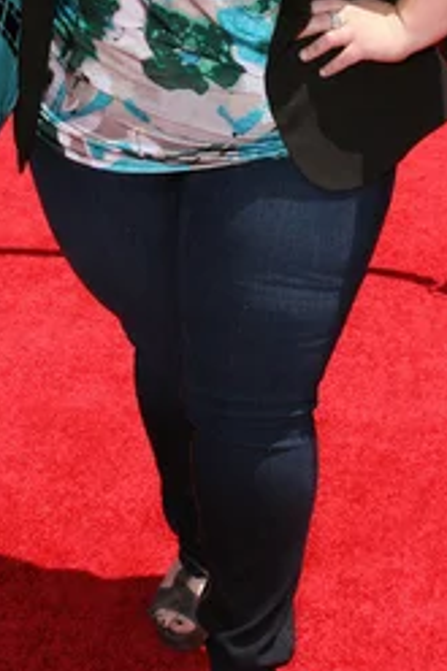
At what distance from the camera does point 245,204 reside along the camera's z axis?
7.46ft

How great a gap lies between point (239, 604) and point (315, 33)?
0.81 metres

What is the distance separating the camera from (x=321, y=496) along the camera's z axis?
3.38 m

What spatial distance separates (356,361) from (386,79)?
5.34ft

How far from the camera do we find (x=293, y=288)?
2306 millimetres

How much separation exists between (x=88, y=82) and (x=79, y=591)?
1.07 meters

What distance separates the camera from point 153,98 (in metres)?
2.26

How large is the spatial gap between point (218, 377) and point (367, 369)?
1.54m

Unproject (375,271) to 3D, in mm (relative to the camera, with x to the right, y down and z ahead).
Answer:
(361, -152, 4400)

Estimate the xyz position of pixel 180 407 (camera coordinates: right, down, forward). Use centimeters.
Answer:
(-6, 10, 265)

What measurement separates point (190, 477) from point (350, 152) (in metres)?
0.67

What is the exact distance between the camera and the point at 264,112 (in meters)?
2.25

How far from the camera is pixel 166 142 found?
2286 mm

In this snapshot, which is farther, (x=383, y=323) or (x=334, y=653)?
(x=383, y=323)

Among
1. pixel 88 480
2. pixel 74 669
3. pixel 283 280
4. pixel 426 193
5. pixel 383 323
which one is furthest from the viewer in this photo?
pixel 426 193

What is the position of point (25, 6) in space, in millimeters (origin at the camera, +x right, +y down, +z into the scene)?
(-250, -415, 2303)

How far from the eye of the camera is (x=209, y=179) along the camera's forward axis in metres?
2.30

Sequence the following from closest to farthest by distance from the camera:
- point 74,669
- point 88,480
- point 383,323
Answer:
point 74,669
point 88,480
point 383,323

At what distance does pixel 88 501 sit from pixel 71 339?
2.38ft

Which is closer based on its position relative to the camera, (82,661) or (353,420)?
(82,661)

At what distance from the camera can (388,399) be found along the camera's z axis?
148 inches

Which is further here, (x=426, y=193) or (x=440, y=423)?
(x=426, y=193)

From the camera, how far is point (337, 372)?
3869mm
